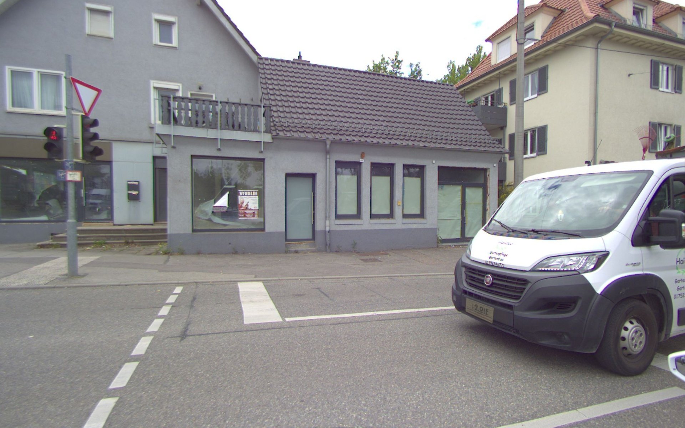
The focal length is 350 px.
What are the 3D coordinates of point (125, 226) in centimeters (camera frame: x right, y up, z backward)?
(-755, -32, -1207)

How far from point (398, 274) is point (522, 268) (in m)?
4.81

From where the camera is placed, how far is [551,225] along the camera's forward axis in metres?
3.74

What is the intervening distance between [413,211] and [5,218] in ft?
46.3

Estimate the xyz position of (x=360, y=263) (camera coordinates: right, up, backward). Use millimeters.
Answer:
(410, -1183, -9200)

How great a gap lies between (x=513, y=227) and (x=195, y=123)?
8.81 m

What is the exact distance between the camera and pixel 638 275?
11.1ft

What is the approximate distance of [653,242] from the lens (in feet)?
11.6

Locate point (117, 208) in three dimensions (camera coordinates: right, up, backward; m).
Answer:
(-8.45, 0.30, -13.05)

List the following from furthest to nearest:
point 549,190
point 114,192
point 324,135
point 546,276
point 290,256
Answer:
point 114,192 > point 324,135 > point 290,256 > point 549,190 > point 546,276

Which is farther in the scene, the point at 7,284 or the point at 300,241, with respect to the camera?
the point at 300,241

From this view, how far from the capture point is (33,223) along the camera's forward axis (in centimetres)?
1223

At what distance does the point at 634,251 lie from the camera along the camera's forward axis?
3450mm

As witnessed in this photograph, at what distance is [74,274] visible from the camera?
262 inches

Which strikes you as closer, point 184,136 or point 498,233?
point 498,233

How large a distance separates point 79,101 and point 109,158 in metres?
6.44

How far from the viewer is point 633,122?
16.5 meters

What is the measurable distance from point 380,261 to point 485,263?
18.4 feet

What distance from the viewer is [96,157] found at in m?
12.8

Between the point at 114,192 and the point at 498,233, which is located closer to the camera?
the point at 498,233

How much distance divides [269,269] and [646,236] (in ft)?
21.8

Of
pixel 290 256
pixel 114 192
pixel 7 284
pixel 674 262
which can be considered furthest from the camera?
pixel 114 192

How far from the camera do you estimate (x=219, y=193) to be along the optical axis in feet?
34.5
